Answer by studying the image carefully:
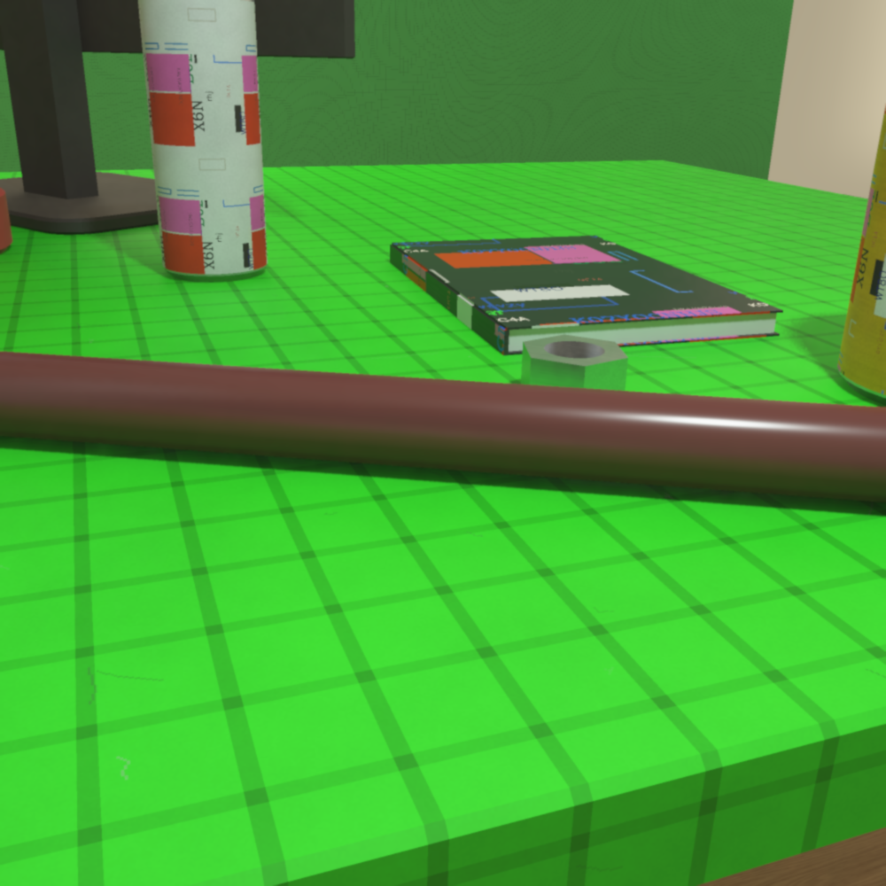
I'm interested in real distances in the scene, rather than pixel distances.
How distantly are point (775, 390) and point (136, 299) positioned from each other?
0.284 meters

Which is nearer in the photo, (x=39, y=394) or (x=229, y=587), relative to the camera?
(x=229, y=587)

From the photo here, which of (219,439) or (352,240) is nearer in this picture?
(219,439)

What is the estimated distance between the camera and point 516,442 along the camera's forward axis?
24.7cm

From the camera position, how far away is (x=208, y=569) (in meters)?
0.212

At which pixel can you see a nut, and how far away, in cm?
(574,369), 30.3 cm

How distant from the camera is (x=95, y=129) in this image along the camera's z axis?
3.021 metres

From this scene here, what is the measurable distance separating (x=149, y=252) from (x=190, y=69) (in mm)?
135

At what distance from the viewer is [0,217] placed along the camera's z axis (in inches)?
20.48

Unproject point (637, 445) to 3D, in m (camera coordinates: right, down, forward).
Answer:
(0.050, 0.001, 0.243)

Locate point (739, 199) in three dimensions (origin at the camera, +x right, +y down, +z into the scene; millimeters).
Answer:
(250, -205, 800)

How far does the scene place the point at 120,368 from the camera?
0.264 metres

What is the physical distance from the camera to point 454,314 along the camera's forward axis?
424 millimetres

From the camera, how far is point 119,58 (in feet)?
9.825

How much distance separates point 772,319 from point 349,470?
22.3 cm

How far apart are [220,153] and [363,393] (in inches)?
9.75

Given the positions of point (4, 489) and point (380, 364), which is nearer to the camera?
point (4, 489)

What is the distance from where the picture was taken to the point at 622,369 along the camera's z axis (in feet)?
1.018
